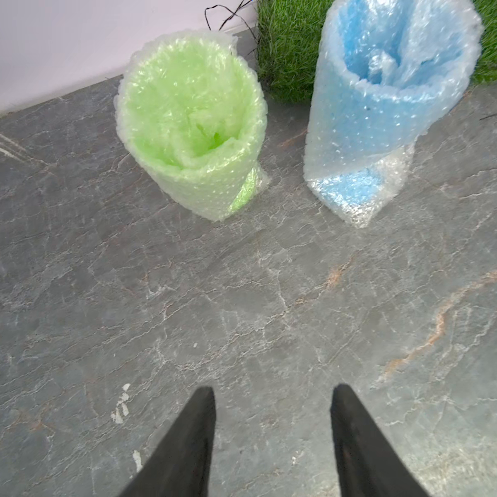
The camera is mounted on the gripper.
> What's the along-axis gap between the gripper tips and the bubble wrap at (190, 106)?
159 millimeters
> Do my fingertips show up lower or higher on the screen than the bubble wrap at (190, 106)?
lower
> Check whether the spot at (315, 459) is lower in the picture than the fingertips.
yes
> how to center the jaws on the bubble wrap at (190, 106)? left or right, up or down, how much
55 millimeters left / 81 millimeters up
